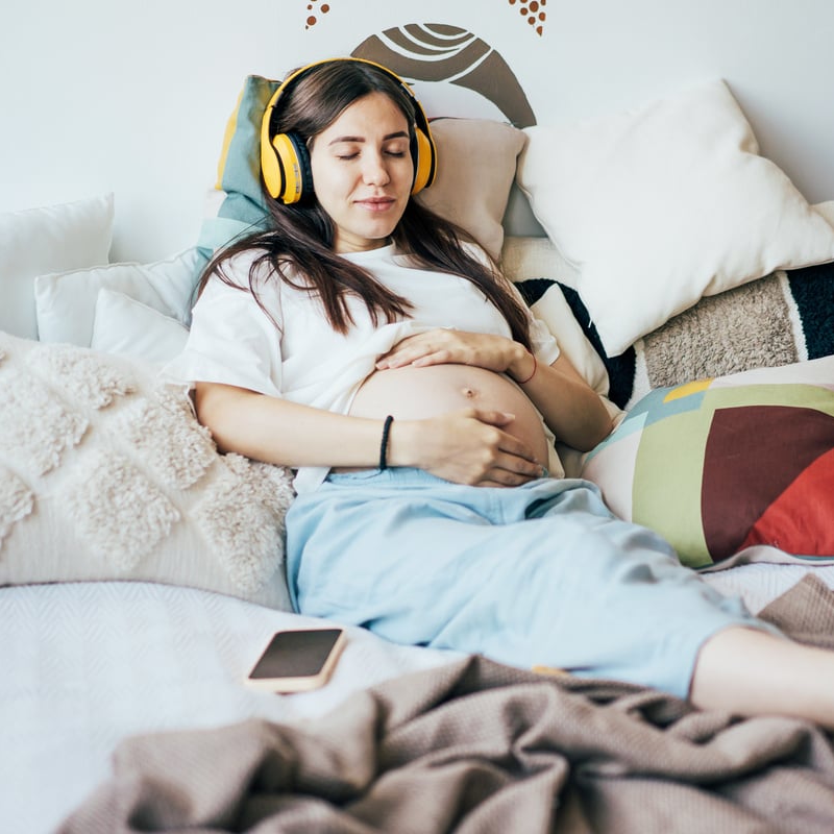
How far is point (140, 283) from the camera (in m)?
1.61
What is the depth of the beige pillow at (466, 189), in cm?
181.5
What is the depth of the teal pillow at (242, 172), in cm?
169.4
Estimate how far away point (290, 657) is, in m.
1.09
